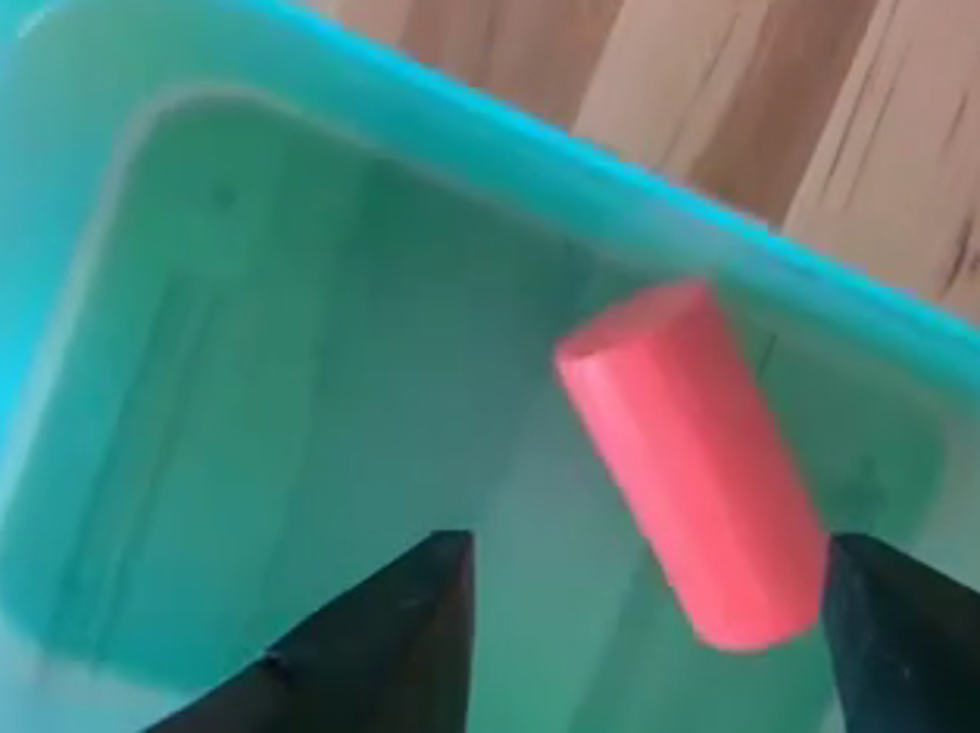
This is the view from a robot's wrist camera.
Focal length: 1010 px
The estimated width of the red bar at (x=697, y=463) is 0.029 m.
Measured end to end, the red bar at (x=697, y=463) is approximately 0.066 m.
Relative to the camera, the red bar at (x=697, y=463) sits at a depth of 0.169 m.
